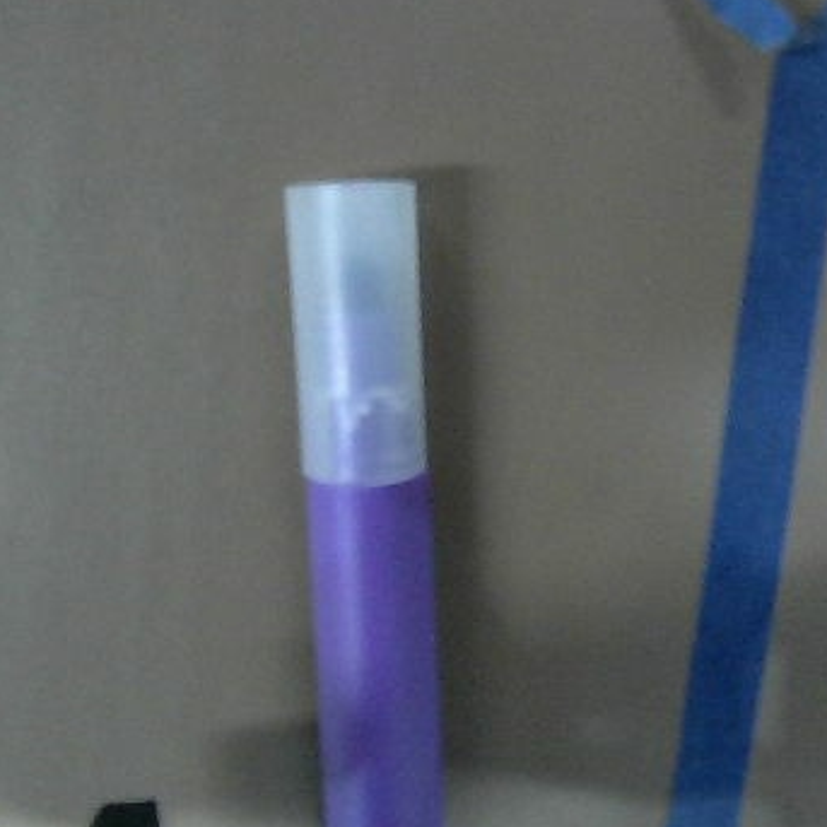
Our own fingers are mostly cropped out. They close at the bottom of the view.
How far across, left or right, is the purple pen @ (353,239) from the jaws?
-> Left by 2.0 cm
